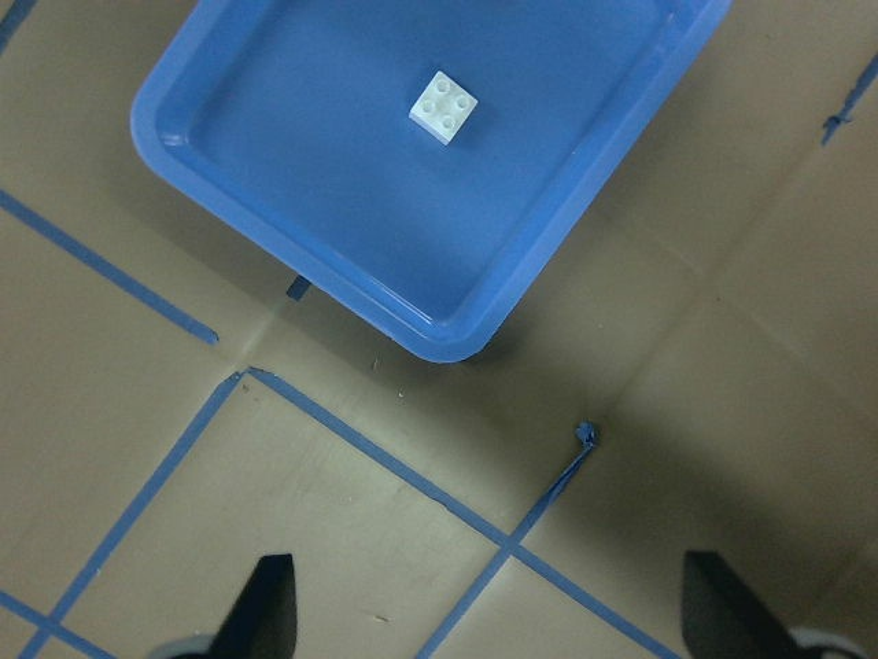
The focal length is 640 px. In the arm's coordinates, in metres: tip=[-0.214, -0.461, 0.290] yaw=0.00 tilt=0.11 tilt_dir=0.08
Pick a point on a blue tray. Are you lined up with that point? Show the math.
Blue tray: pixel (269, 113)
Spot straight below the gripper: (419, 369)
Gap right in the picture: about -0.095 m
Gap up in the picture: about 0.177 m
Picture right, in the arm's axes = (cos(yaw), sin(yaw)) = (cos(0.00), sin(0.00)) = (1.000, 0.000)
Picture up, in the arm's axes = (-sin(yaw), cos(yaw)) = (0.000, 1.000)
Move = gap right * picture right + gap up * picture up = -0.095 * (1.000, 0.000) + 0.177 * (0.000, 1.000) = (-0.095, 0.177) m
Goal = tip + move = (-0.214, -0.461) + (-0.095, 0.177) = (-0.309, -0.284) m
Length of the move = sqrt((-0.095)^2 + 0.177^2) = 0.201 m
Lined up (within 0.02 m)? 0.201 >= 0.02, so no
